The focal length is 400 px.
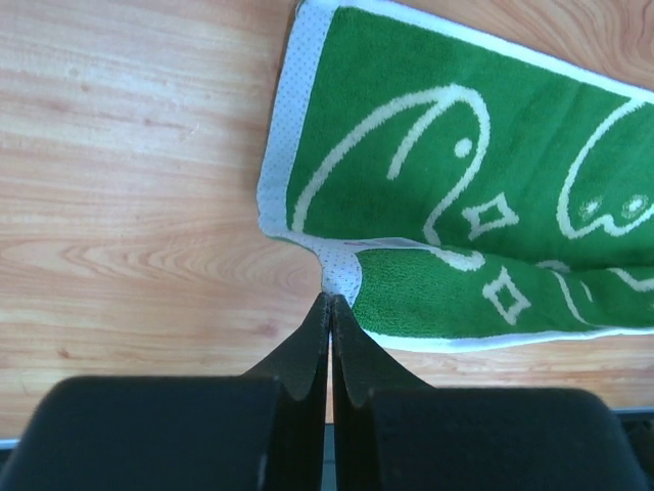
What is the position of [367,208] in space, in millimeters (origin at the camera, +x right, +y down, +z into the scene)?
(20, -25, 245)

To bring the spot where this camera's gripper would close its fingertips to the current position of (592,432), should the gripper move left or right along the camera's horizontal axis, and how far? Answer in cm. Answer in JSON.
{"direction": "right", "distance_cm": 2.1}

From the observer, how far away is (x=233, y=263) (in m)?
0.249

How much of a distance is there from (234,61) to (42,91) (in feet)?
0.281

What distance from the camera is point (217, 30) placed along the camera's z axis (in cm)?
17.8

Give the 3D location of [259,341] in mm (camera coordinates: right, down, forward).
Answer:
(-55, 68, 291)

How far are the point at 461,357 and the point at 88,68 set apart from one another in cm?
34.2

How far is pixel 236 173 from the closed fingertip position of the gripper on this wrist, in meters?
0.105

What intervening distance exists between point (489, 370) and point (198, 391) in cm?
40.0

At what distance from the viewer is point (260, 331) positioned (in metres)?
0.287

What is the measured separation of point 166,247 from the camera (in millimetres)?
232

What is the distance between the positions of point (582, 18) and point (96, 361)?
0.361 metres

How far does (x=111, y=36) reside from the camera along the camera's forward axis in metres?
0.170

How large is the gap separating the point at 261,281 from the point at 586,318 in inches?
9.55

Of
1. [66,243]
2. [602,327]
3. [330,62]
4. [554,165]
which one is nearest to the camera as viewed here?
[330,62]

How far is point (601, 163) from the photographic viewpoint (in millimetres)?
268

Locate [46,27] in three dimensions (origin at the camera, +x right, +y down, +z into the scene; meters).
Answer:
(-0.119, -0.092, 0.164)

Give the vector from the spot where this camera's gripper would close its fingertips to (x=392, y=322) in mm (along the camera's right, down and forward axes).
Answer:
(25, 10, 13)

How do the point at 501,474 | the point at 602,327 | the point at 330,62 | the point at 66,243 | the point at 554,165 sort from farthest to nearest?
the point at 602,327 > the point at 554,165 > the point at 66,243 > the point at 330,62 > the point at 501,474

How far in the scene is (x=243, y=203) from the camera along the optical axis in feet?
0.748

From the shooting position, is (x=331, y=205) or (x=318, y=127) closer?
(x=318, y=127)

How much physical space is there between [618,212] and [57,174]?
1.205ft

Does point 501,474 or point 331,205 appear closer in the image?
point 501,474

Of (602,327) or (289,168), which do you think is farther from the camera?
(602,327)

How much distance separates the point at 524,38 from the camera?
0.211 meters

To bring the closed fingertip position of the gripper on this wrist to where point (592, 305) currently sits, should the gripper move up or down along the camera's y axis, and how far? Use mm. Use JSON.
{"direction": "down", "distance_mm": 23}

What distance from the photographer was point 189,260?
0.240 m
